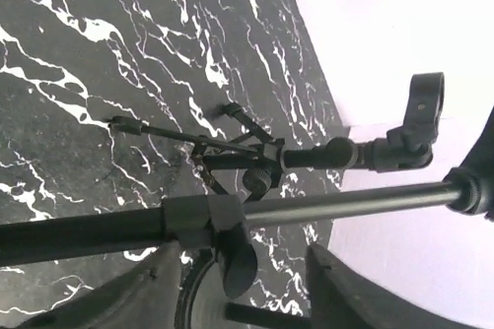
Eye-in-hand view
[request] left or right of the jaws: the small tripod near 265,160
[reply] Right.
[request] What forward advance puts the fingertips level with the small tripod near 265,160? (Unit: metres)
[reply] 0.130 m in the pointing direction.
